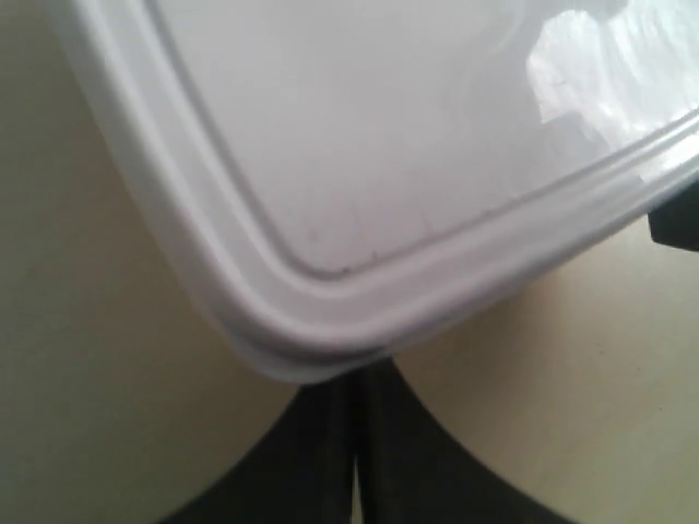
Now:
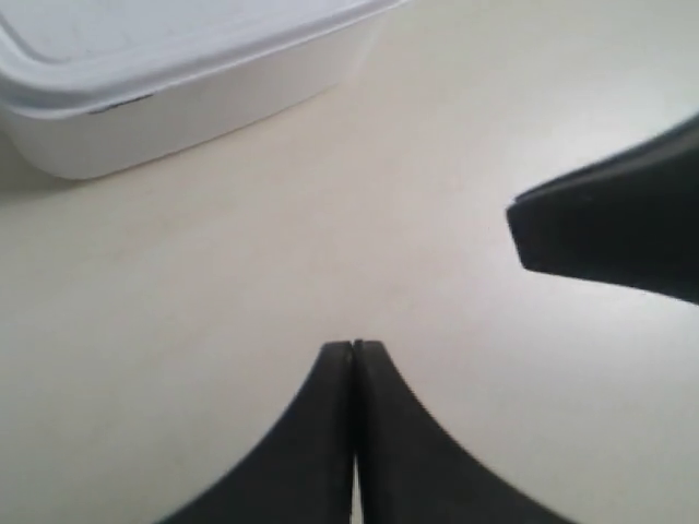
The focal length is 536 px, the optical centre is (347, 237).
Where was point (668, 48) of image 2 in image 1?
out of view
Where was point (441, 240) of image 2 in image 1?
out of view
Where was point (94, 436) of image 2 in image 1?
out of view
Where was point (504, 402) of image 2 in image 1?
out of view
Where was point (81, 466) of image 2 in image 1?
out of view
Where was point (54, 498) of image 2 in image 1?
out of view
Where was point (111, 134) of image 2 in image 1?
out of view
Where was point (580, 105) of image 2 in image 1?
out of view
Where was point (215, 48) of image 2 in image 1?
out of view
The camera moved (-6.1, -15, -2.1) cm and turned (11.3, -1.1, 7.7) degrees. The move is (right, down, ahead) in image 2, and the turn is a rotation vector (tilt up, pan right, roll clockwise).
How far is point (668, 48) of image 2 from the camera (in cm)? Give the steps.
Same point in image 1: out of view, so can't triangulate
Depth by eye ~ 43.3 cm
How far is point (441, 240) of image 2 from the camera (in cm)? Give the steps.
Same point in image 1: out of view, so can't triangulate
Depth by eye ~ 27.6 cm
